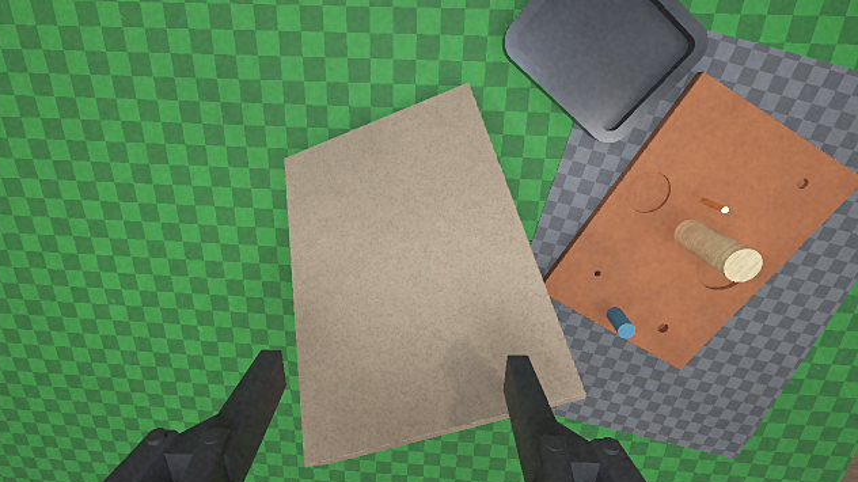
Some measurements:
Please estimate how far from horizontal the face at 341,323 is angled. 46°
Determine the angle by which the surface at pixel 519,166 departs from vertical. 90°
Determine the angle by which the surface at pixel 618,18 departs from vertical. 90°
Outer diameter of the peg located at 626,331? 0.014 m
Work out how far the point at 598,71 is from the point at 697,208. 0.137 m
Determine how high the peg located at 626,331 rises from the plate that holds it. 0.028 m
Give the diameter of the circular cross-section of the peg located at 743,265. 0.024 m
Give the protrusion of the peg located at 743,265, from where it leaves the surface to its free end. 0.068 m
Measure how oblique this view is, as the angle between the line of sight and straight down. 20°
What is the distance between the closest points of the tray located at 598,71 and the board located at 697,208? 0.011 m
